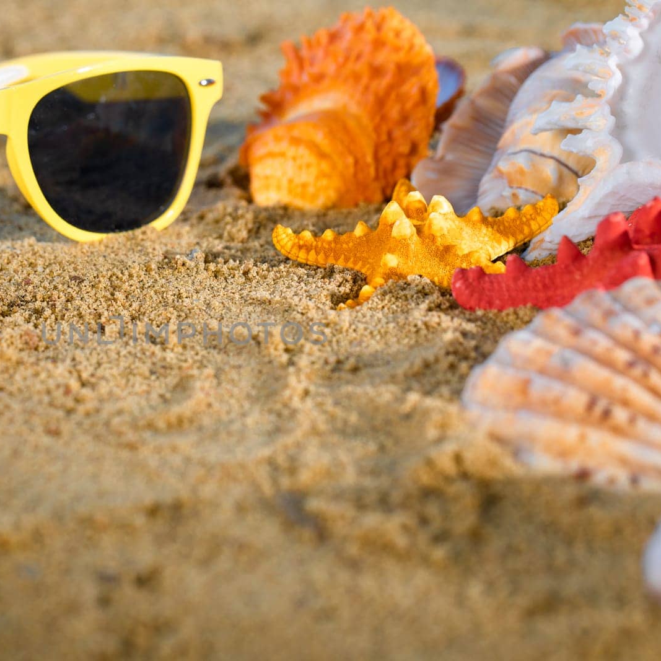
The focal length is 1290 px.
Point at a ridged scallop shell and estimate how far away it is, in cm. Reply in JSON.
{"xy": [345, 115], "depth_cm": 37.2}
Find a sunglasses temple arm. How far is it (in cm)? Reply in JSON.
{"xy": [33, 69], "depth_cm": 38.7}
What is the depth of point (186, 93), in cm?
36.8
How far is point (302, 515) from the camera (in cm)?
24.4
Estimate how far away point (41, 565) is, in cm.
23.6
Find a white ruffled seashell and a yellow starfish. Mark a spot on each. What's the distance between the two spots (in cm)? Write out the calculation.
White ruffled seashell: at (509, 135), depth ≈ 34.5 cm
Yellow starfish: at (418, 241), depth ≈ 31.6 cm
Difference across the image ≈ 4.3 cm
Depth difference = 34.5 − 31.6 = 2.9 cm
Straight-line distance = √(difference across the image² + depth difference²) = √(4.3² + 2.9²) = 5.2 cm
